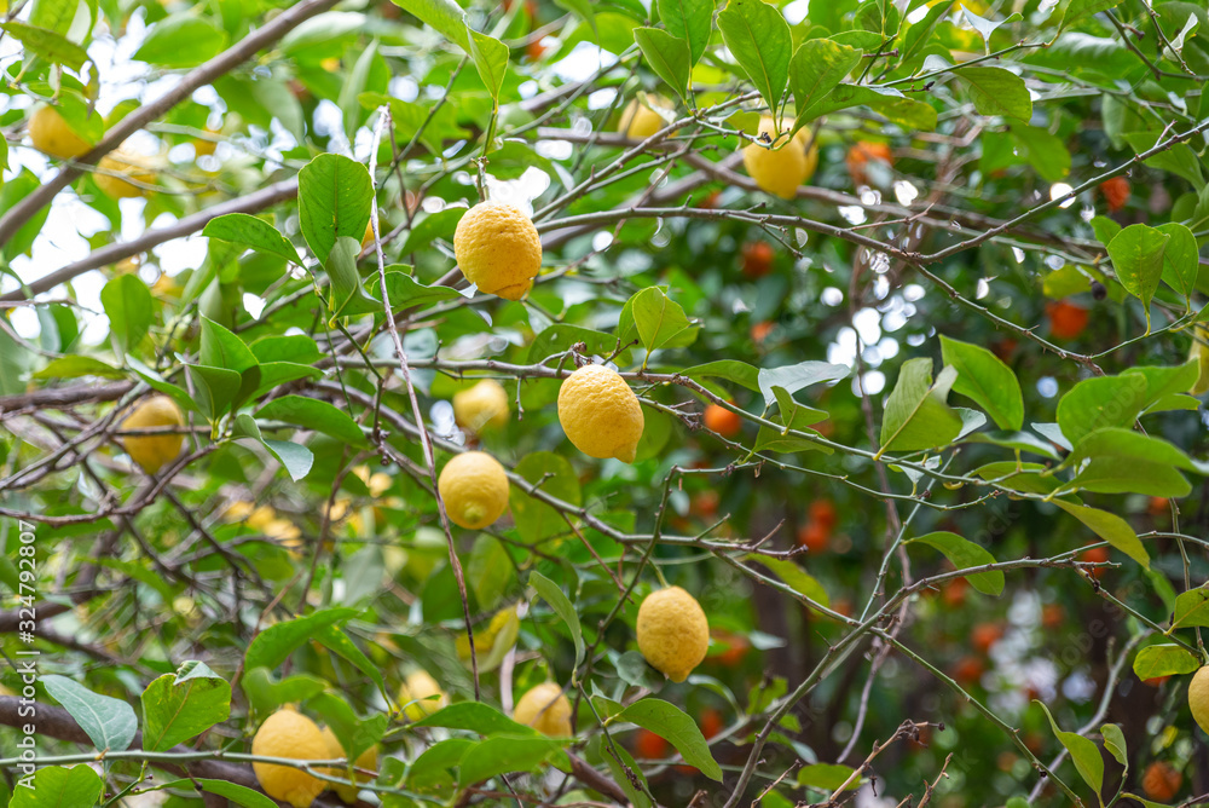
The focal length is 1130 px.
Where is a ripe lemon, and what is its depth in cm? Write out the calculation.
Location: (601, 414)
Edge pixels: (574, 371), (631, 462)
Size in the image = sqrt((631 - 574)**2 + (462 - 371)**2) = 107 px
True size ~ 8.3 cm
Depth = focal length * true size / size in the image = 1130 * 8.3 / 107 = 87.7 cm
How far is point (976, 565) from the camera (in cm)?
91.7
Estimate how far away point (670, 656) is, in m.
1.00
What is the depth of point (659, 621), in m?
1.00
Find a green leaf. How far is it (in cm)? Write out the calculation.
Location: (476, 720)
Edge pixels: (414, 723), (536, 729)
Size in the image = sqrt((536 - 414)**2 + (729 - 723)**2) = 122 px
True size ~ 9.2 cm
Depth = focal length * true size / size in the image = 1130 * 9.2 / 122 = 85.2 cm
